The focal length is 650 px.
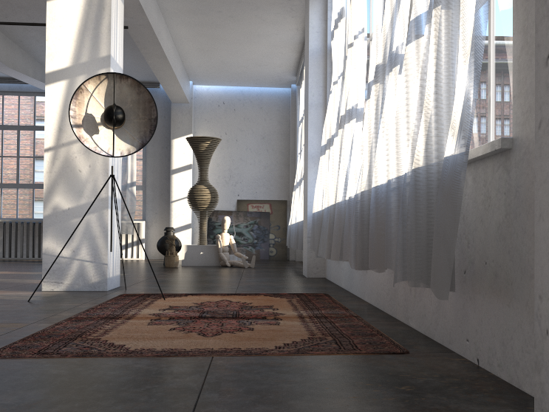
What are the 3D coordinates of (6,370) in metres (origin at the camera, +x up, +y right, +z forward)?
(-0.62, -1.00, 2.52)

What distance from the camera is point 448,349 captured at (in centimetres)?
292

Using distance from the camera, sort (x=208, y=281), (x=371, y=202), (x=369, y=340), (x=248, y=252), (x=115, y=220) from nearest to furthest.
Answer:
(x=369, y=340) → (x=371, y=202) → (x=115, y=220) → (x=208, y=281) → (x=248, y=252)

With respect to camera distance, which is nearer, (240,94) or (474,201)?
(474,201)

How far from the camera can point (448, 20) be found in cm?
268

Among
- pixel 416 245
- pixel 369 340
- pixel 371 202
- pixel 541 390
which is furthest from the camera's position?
pixel 371 202

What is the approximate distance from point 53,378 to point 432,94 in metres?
1.82

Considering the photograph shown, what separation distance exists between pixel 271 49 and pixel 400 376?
10394mm

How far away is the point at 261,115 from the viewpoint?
1530cm

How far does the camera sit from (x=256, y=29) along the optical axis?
1100 centimetres

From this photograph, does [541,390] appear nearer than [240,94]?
Yes

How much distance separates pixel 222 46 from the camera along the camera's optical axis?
39.4ft

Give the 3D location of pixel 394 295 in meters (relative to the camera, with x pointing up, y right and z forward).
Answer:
(-0.57, 0.77, 4.13)

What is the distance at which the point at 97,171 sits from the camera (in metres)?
6.25

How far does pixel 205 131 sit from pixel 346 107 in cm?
976

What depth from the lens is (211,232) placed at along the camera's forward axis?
14898mm

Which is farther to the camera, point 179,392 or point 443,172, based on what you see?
point 443,172

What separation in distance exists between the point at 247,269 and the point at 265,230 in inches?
176

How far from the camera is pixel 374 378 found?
7.62 feet

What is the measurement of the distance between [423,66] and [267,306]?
2353 mm

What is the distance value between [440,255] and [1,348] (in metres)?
1.97

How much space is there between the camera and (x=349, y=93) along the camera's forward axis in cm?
558

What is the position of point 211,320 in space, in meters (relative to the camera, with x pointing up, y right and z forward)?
(-0.69, -0.38, 3.95)
